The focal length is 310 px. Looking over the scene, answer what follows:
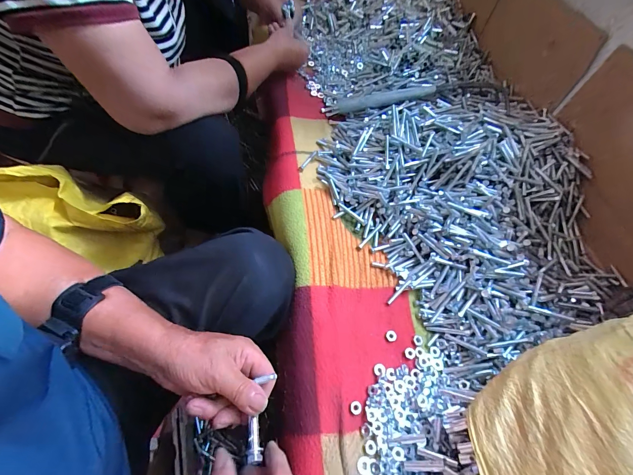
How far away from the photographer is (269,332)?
0.46 metres

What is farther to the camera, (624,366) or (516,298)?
(516,298)

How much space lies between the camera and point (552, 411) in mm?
297

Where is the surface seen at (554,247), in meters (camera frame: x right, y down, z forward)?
(0.380, 0.017, 0.497)

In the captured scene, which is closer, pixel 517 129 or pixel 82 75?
pixel 82 75

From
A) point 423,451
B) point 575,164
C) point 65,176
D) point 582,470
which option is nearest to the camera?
point 582,470

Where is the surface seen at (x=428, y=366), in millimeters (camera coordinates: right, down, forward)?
(152, 174, 423)

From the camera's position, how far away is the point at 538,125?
531mm

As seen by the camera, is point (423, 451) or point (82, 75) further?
point (82, 75)

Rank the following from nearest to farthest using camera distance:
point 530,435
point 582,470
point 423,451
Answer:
point 582,470 → point 530,435 → point 423,451

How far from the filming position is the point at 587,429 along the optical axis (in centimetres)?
27.5

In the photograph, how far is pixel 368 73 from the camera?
26.40 inches

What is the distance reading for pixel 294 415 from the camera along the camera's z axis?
1.261ft

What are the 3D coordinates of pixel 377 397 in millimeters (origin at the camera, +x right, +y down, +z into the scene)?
(78, 203, 395)

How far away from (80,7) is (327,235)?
426mm

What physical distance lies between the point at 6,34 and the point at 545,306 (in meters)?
0.86

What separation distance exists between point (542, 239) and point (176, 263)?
54.5 cm

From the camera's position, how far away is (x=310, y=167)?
1.861ft

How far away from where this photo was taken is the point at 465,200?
1.623 feet

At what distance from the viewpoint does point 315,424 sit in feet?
1.20

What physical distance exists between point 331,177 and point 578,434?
43.8 cm

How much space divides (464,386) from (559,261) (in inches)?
10.22

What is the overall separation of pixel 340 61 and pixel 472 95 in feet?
1.01
